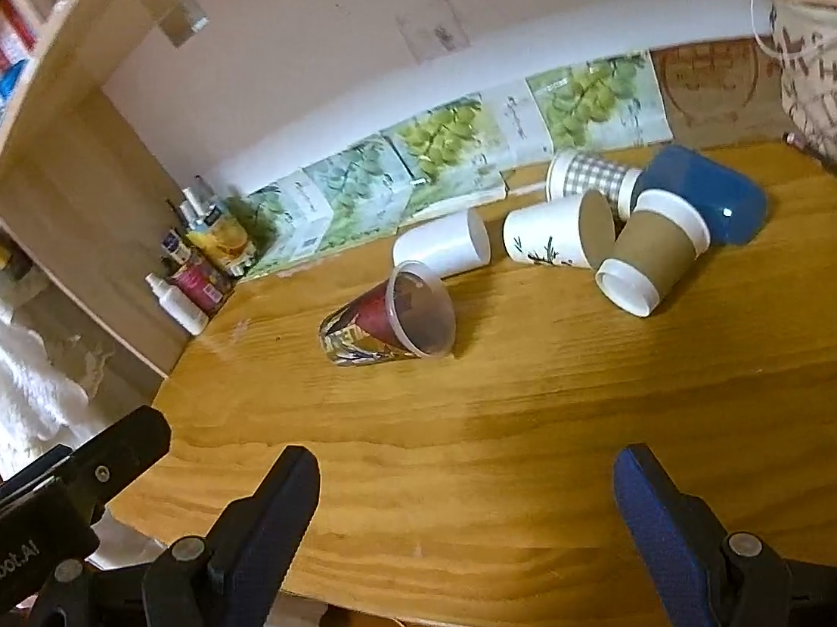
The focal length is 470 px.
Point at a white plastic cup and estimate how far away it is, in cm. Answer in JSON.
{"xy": [454, 245], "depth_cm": 44.6}
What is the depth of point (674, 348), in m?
0.324
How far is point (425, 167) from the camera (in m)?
0.629
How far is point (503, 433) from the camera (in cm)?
34.4
